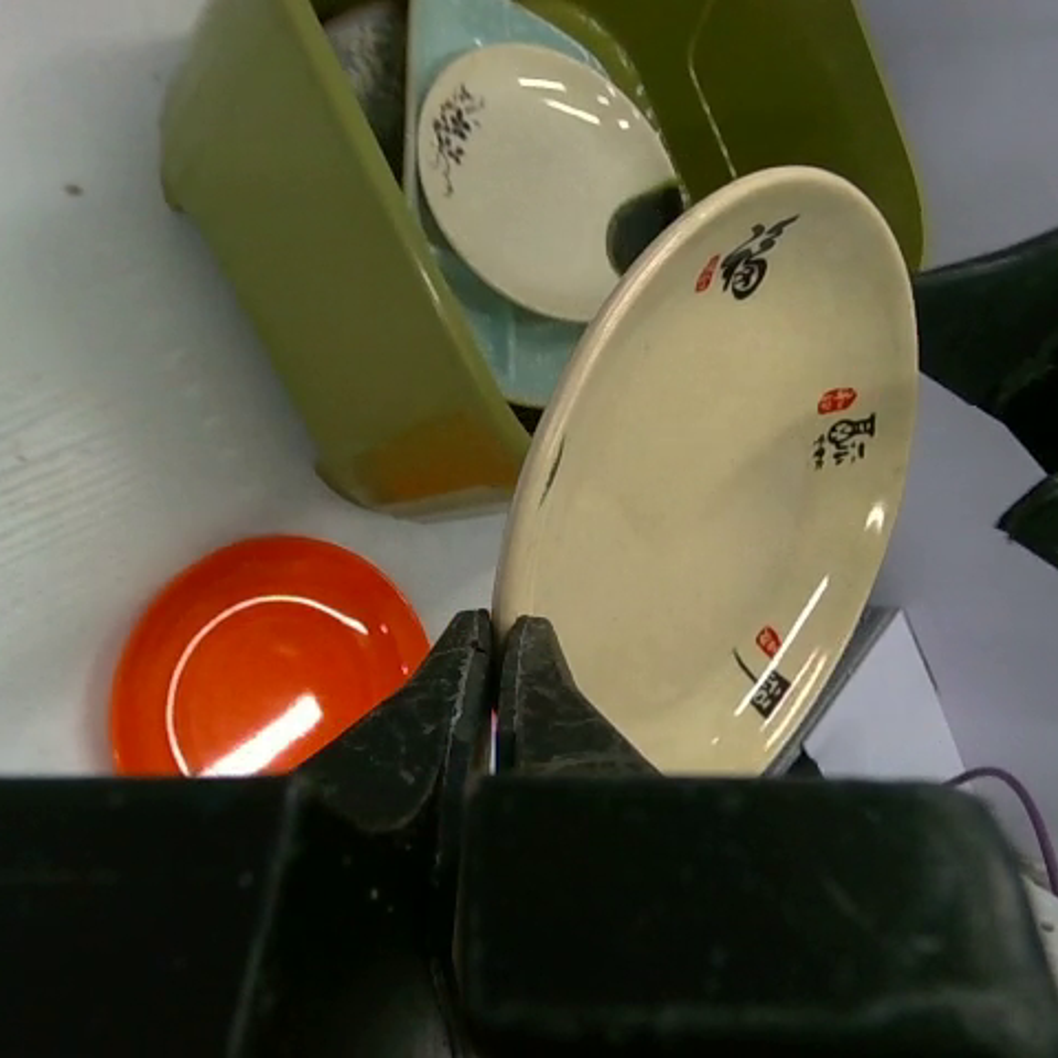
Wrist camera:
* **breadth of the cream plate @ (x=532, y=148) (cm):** 11.0
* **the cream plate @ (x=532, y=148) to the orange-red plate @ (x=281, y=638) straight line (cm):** 26.8
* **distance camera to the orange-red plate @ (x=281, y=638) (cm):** 39.1
